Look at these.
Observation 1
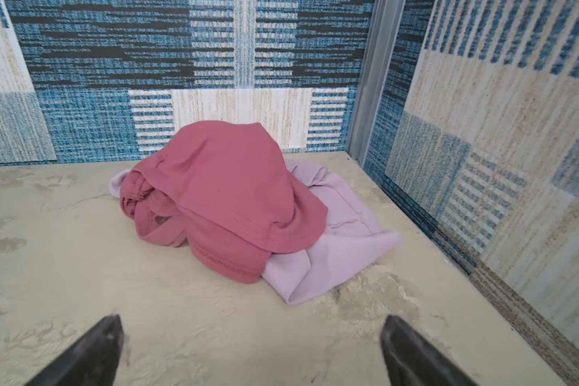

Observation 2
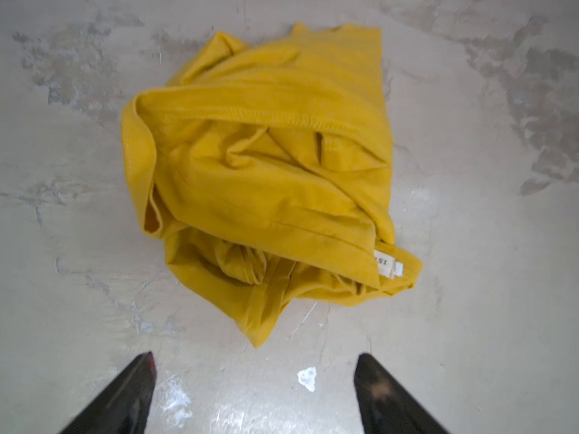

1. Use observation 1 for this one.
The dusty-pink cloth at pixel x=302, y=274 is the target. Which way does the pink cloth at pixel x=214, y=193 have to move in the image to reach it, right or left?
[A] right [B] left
[A] right
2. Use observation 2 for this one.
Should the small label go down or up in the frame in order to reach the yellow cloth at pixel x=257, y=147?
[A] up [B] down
[A] up
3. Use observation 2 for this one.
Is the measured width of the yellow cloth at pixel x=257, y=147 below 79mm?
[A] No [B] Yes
[A] No
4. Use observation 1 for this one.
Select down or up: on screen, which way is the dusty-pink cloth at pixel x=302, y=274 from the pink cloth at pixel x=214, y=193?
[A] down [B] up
[A] down
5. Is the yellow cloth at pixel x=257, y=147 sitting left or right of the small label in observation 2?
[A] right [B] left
[B] left
